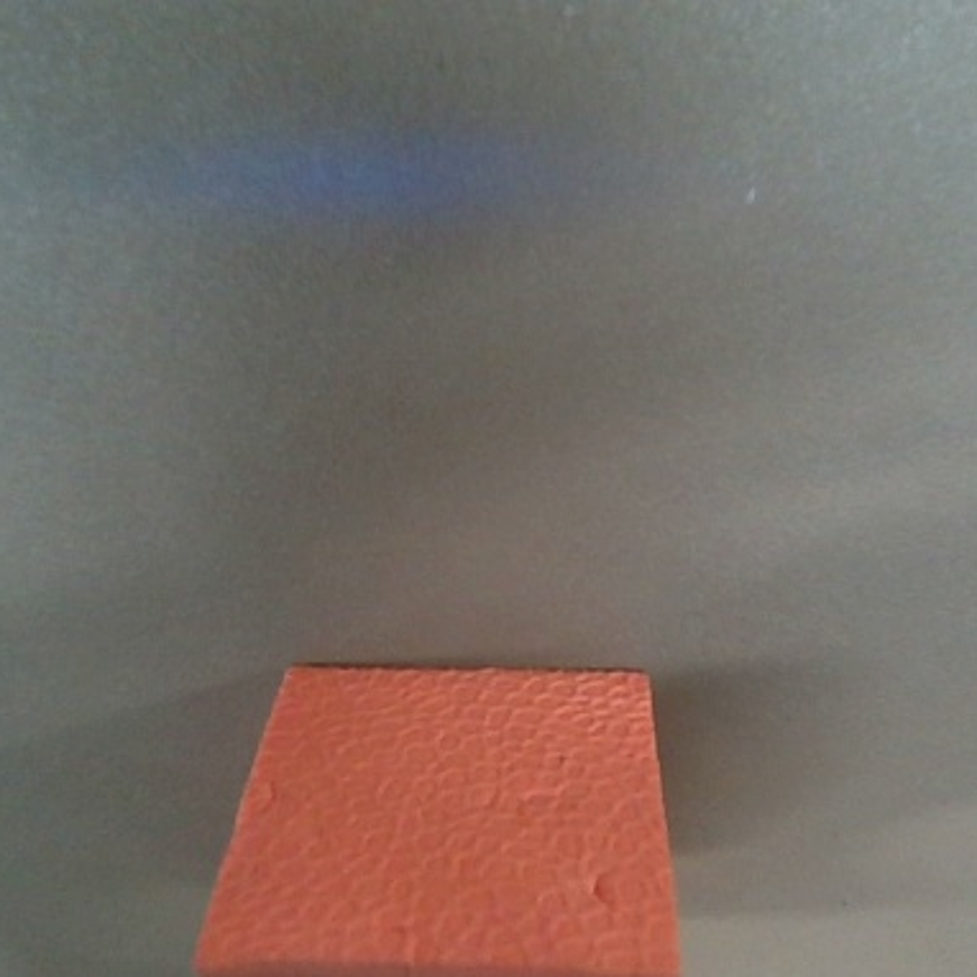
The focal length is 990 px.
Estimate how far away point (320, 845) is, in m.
0.132
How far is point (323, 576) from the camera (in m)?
0.154
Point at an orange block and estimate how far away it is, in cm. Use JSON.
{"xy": [441, 952], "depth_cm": 12.0}
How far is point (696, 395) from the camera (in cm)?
13.7
